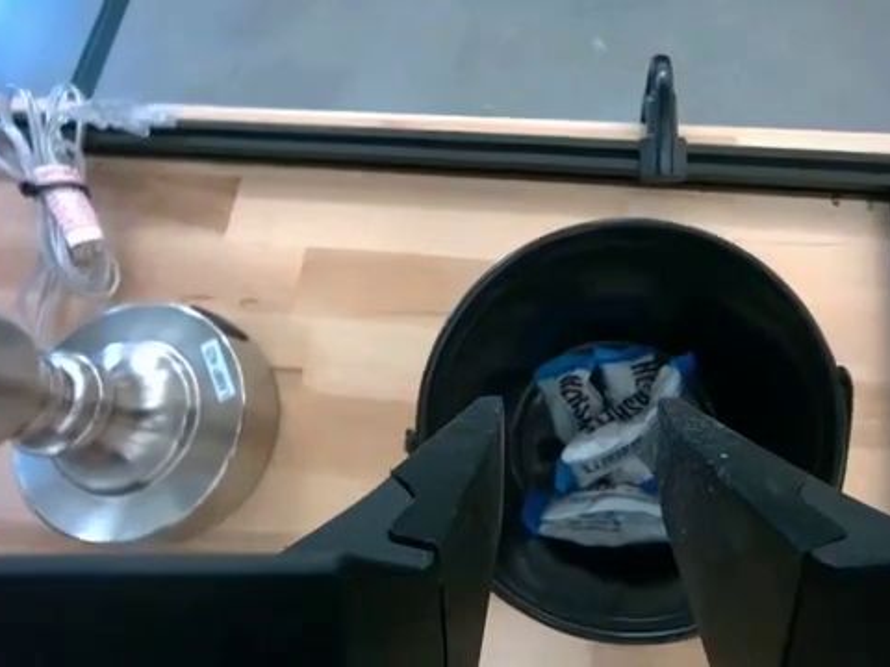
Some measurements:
1. I want to know how far the black cup at [642, 417] is from the camera. Report lengths in cm. Answer in a sentence.
From the lens, the black cup at [642, 417] is about 27 centimetres away.
2. How far apart sideways are the gripper tips and the black cup at [642, 417], and in what direction? Report lengths in cm. Answer in a sentence.
The side offset from the fingertips to the black cup at [642, 417] works out to 4 centimetres right.
